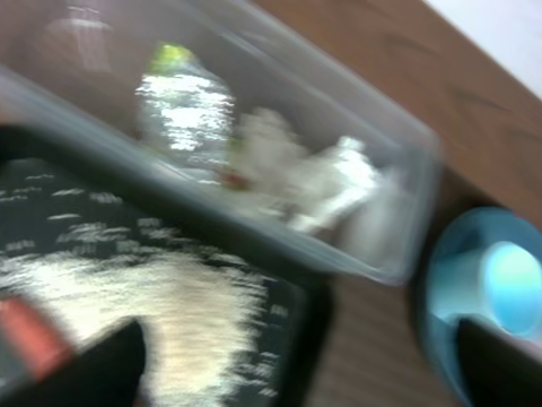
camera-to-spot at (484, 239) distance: 385mm.
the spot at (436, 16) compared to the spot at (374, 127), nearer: The spot at (374, 127).
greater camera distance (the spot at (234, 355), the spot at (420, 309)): The spot at (420, 309).
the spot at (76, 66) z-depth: 299mm.
